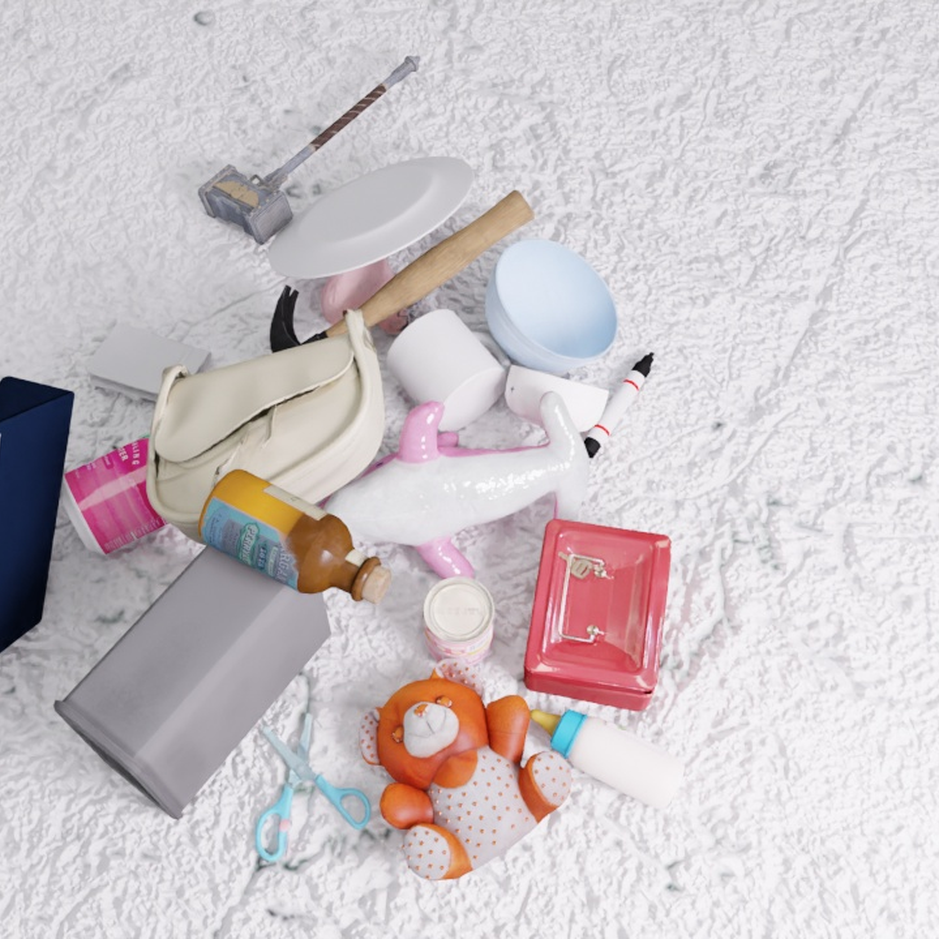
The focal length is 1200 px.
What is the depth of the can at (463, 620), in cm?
112.1
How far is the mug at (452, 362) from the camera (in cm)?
124.4
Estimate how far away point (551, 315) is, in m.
1.224
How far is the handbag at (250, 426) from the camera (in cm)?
108.4
